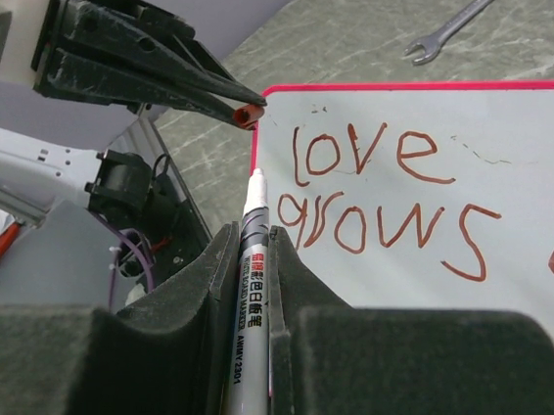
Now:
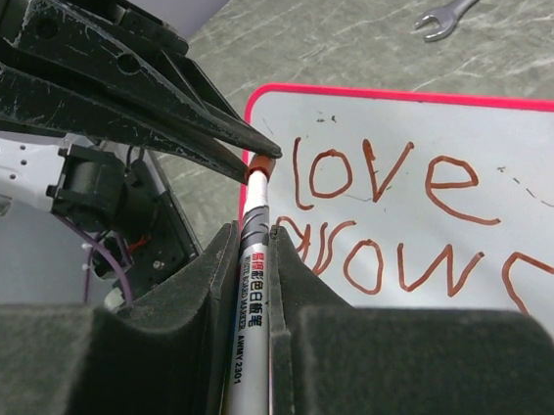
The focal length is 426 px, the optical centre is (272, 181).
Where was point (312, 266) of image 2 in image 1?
[309, 237]
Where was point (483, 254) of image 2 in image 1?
[443, 209]
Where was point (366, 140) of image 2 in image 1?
[350, 124]
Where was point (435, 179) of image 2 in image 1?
[404, 151]
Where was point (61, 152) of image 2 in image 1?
[98, 155]
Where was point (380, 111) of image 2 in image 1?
[360, 100]
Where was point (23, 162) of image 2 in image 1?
[67, 163]
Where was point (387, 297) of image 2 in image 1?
[370, 254]
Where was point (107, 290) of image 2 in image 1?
[130, 286]
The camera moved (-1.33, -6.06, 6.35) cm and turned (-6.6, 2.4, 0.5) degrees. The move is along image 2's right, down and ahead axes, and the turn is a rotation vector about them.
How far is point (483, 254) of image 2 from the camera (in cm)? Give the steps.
Match in image 1: (443, 209)
Lens distortion: small
With the camera's turn undone = (443, 209) rotated by (6.6, -2.4, -0.5) degrees = (423, 158)
Parallax in y = 158 - 254 = -96 px
Pixels from centre = 158 - 181 = -23 px
Depth = (focal length · move down - pixels from centre · move ahead) / parallax = (426 · (-6.06) - (-23) · 6.35) / (-96) = (-2581.56 - (-146.05)) / (-96) = -2435.51 / (-96) = 25.4 cm
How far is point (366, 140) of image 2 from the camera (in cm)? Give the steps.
Match in image 1: (350, 124)
Lens distortion: small
With the camera's turn undone = (350, 124) rotated by (6.6, -2.4, -0.5) degrees = (332, 73)
Parallax in y = 73 - 140 = -67 px
Pixels from centre = 73 - 181 = -108 px
Depth = (focal length · move down - pixels from centre · move ahead) / parallax = (426 · (-6.06) - (-108) · 6.35) / (-67) = (-2581.56 - (-685.8)) / (-67) = -1895.76 / (-67) = 28.3 cm
